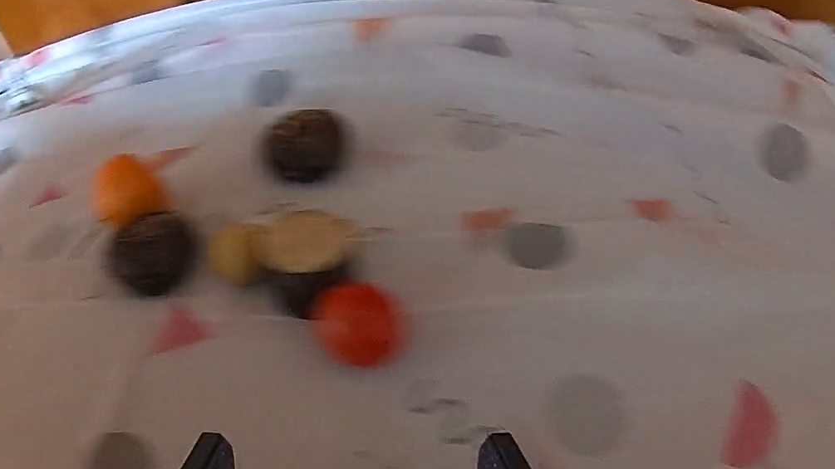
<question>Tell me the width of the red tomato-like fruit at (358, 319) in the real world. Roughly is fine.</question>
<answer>0.03m</answer>
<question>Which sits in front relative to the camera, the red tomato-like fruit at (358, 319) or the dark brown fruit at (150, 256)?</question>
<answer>the red tomato-like fruit</answer>
